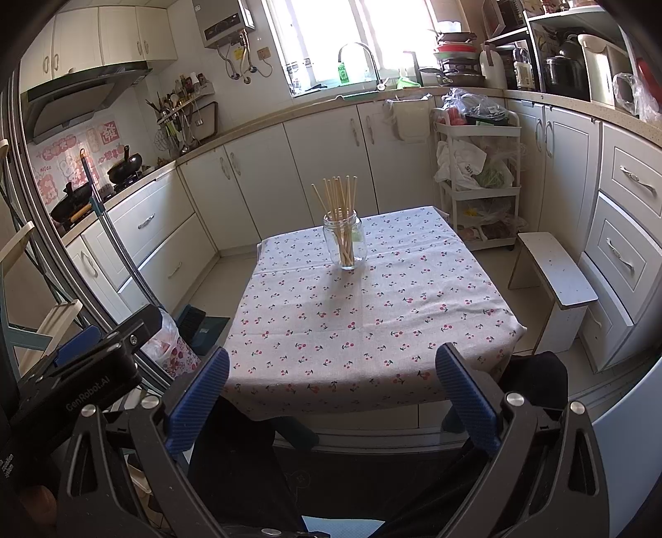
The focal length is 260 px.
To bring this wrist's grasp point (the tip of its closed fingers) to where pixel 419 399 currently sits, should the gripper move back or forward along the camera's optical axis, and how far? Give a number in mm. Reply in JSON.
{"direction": "forward", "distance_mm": 209}

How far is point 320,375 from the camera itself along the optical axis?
0.357 m

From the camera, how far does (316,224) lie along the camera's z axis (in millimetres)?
1446

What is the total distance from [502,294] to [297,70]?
72.41 inches

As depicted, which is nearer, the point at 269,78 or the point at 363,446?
the point at 363,446

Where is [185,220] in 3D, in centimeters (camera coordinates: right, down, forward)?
(-91.4, -35.4, 136.7)

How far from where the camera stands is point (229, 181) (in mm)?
1314

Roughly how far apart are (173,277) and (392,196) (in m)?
1.290

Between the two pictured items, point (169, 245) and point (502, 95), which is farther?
point (169, 245)

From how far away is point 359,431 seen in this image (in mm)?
649

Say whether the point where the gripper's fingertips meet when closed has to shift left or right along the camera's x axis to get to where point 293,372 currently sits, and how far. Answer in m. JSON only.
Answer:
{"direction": "left", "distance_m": 0.062}

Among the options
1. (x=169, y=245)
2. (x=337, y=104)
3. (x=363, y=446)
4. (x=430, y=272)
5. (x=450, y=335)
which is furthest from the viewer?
(x=169, y=245)

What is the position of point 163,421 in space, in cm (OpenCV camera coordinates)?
(-5.6, 4.8, 6.0)

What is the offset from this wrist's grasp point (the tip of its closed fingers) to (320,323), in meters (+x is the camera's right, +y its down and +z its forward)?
(-0.024, 0.046, 0.317)

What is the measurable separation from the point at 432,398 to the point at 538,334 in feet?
2.317

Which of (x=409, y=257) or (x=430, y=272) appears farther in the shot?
(x=409, y=257)

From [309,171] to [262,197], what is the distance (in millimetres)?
320

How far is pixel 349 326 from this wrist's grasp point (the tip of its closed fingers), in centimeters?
30.2

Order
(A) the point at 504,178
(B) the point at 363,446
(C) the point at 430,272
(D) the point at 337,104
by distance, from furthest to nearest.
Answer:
(D) the point at 337,104 → (A) the point at 504,178 → (B) the point at 363,446 → (C) the point at 430,272

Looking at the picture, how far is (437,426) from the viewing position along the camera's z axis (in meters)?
0.600

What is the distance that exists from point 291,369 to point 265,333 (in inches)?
4.12

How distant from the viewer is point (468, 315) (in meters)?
0.370

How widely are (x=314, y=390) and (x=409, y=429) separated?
455 mm

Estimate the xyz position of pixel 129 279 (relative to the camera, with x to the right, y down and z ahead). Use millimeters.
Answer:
(-991, 13, 947)

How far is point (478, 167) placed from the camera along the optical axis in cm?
81.4

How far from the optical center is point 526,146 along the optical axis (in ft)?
2.419

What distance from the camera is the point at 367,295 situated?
1.572 feet
